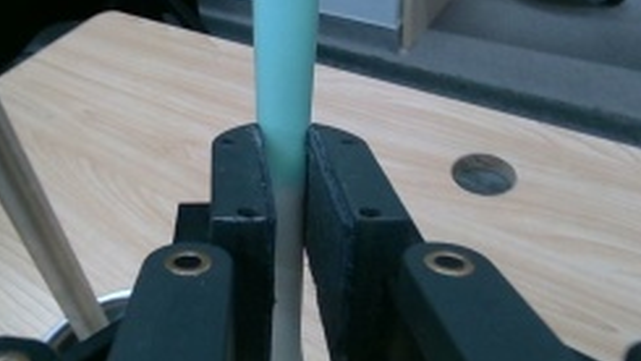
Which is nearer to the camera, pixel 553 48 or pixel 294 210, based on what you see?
pixel 294 210

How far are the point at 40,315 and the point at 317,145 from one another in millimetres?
379

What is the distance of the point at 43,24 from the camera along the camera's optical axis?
1.39 meters

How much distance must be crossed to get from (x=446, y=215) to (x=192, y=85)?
11.77 inches

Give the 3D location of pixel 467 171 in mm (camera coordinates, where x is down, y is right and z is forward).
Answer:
(-9, 118, 492)

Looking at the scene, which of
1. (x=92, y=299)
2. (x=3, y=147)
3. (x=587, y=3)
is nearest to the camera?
(x=3, y=147)

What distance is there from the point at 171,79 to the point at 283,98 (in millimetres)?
542

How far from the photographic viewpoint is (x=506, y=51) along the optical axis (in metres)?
1.64

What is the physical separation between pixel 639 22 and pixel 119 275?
1730mm

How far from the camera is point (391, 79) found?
163.4 cm

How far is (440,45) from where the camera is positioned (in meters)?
1.68

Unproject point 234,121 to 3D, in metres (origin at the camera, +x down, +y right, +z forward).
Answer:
(-0.057, -0.085, 0.546)

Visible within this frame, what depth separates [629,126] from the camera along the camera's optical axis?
1.42 metres

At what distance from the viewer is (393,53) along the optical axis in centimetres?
166.6

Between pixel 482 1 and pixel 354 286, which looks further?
pixel 482 1

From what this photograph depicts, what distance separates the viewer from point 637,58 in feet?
5.18

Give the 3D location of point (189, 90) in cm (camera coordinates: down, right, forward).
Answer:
(-9.6, -13.9, 58.7)

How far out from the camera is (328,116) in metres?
0.55

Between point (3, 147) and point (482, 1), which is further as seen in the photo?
point (482, 1)

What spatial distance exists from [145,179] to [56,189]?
0.08m

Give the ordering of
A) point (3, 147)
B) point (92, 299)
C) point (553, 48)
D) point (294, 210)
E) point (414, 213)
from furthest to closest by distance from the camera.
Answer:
point (553, 48) > point (414, 213) > point (92, 299) > point (3, 147) > point (294, 210)

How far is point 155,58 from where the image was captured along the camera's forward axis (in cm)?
63.6

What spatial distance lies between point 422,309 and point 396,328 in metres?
0.01
